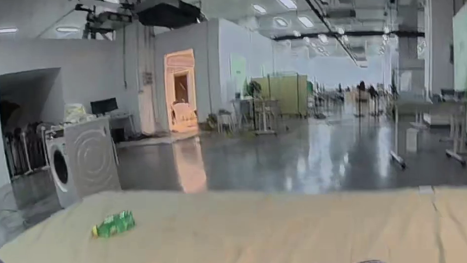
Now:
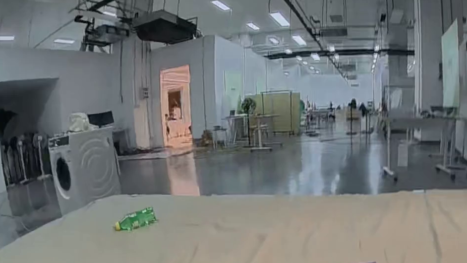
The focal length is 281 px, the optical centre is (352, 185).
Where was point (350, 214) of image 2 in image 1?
[344, 221]
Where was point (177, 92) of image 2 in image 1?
[183, 75]
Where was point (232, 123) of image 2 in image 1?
[238, 106]
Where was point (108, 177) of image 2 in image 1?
[106, 167]
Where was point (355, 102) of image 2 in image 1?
[364, 85]
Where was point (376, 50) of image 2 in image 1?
[385, 32]
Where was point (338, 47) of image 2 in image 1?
[346, 28]
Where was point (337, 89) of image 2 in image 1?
[346, 70]
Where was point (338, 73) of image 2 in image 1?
[347, 55]
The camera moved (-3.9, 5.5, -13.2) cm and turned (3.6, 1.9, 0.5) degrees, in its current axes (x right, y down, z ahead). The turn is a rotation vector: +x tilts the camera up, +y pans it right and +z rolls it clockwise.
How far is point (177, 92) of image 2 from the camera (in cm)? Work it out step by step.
In image 1: (183, 75)
Lens distortion: too large to triangulate
Depth by eye ≈ 640.5 cm
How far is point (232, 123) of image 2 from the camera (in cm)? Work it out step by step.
In image 1: (238, 106)
Lens distortion: too large to triangulate
Depth by eye ≈ 629.9 cm
